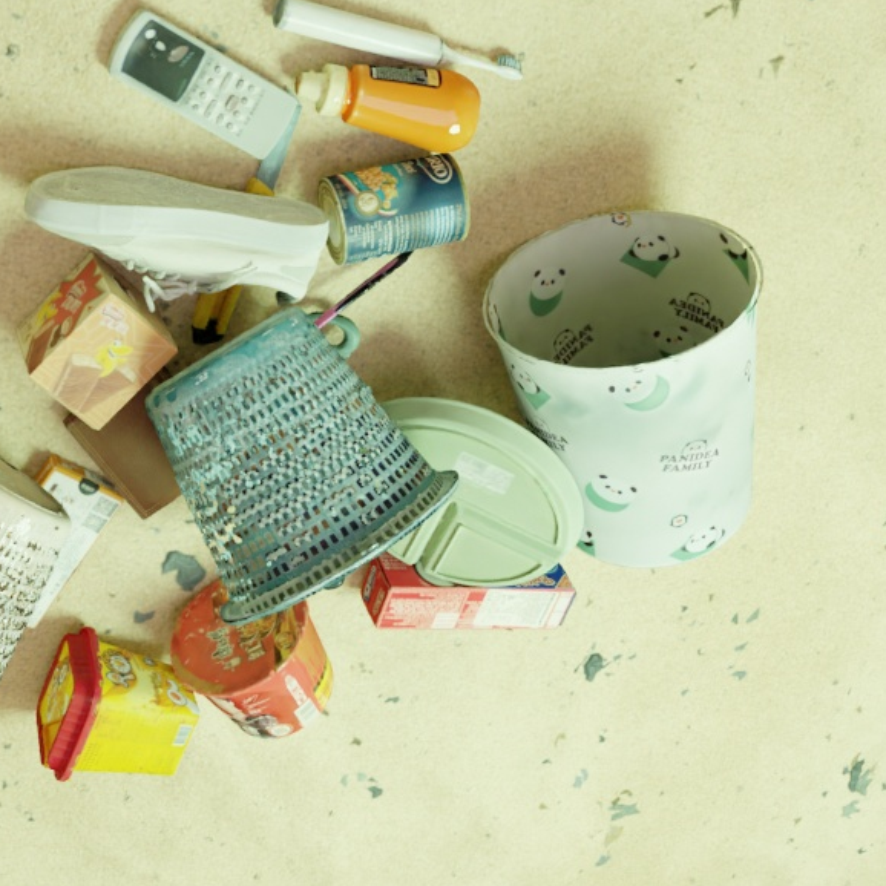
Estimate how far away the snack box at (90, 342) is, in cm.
113.0
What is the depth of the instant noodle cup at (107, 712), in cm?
128.7
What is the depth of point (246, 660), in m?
1.25
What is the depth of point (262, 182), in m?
1.16
